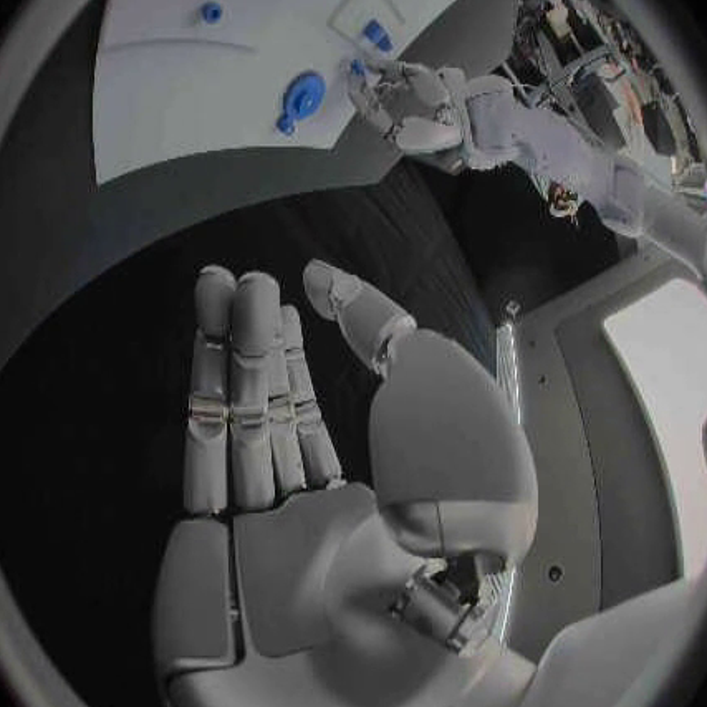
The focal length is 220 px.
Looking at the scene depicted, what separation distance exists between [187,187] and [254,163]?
4.27 inches

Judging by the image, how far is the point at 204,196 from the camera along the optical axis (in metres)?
0.244

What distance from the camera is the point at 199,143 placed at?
0.169 metres

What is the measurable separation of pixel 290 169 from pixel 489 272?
2878 mm

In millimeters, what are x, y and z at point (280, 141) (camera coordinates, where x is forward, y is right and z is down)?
(266, -108, -259)

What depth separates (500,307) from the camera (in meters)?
2.525

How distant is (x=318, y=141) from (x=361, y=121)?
0.344 ft

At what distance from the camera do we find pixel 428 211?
2.166 meters

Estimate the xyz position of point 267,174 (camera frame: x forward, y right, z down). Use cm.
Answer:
(31.8, -14.7, -24.9)

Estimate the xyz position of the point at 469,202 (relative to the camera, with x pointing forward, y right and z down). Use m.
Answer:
(2.358, 1.485, -1.537)

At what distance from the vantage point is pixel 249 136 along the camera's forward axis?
217 millimetres

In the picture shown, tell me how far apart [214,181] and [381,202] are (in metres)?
1.584

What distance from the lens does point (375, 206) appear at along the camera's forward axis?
4.908 ft

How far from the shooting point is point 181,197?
0.210m

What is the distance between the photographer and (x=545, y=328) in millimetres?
2188

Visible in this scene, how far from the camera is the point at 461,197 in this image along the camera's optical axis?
2373mm
